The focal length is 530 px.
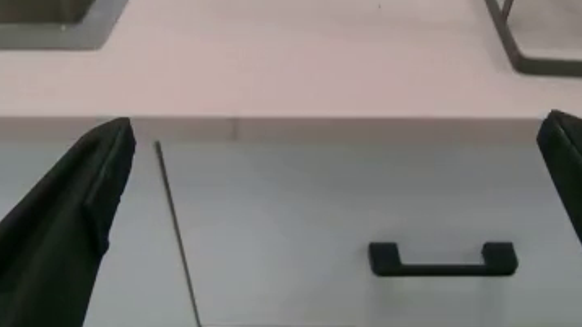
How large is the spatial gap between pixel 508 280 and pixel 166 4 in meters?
0.326

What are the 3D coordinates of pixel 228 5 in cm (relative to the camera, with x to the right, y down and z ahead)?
(-4.4, -11.2, 37.9)

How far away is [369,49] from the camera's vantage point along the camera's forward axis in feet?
1.086

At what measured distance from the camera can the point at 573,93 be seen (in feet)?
0.974

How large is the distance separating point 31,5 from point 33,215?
2.259 ft

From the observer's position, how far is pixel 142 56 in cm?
32.9

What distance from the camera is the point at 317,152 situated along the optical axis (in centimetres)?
31.4

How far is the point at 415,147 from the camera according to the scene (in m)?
0.311

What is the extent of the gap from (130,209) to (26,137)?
0.083 m

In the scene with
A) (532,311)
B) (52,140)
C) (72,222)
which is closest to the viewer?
(72,222)

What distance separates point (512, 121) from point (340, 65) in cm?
10.3

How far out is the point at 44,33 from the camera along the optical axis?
350 millimetres

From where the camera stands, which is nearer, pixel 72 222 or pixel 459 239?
pixel 72 222

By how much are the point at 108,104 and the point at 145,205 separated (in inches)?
3.21

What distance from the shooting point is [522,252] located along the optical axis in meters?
0.381

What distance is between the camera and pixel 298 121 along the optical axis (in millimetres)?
283

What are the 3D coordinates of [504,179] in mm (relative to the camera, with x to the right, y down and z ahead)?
(135, 10, 331)

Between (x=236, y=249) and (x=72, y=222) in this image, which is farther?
(x=236, y=249)

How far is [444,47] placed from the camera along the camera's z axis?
33.2cm

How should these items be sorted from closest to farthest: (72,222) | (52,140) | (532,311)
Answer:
(72,222), (52,140), (532,311)

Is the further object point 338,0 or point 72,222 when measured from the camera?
point 338,0

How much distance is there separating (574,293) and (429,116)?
0.235m

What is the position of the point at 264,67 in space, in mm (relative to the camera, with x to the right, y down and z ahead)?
(-15, -57, 318)
